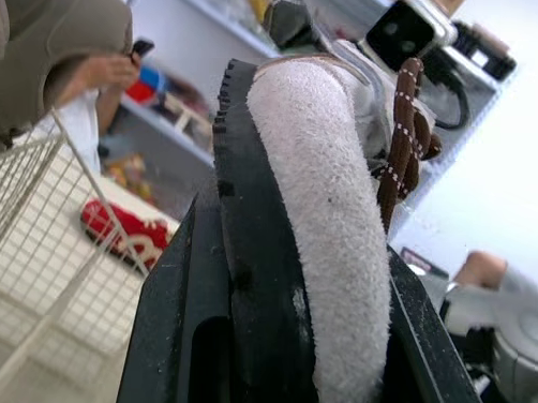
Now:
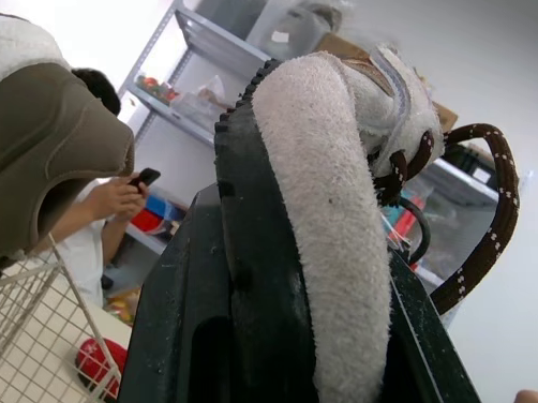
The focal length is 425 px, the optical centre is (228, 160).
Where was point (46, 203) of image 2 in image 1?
[50, 79]
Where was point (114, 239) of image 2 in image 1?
[108, 109]
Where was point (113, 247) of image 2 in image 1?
[107, 116]
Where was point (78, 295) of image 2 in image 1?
[82, 163]
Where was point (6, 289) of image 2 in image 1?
[18, 157]
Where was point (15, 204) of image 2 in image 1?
[21, 79]
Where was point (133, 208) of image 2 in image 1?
[127, 80]
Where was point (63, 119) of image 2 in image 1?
out of view
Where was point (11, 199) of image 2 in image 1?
[16, 75]
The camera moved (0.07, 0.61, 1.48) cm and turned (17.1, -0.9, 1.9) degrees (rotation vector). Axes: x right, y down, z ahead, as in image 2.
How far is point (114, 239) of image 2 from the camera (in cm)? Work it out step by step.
Same point in image 1: (108, 109)
Lens distortion: small
Corrected for the turn = (108, 109) rotated by (-17.1, 0.9, -1.9) degrees = (115, 241)
Parallax in y = 241 - 239 = 2 px, too small to triangulate
Estimated depth: about 123.5 cm
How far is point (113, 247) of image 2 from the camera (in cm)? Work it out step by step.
Same point in image 1: (107, 116)
Lens distortion: small
Corrected for the turn = (107, 116) rotated by (-17.1, 0.9, -1.9) degrees = (113, 248)
Parallax in y = 248 - 247 = 1 px, too small to triangulate
Estimated depth: about 124.3 cm
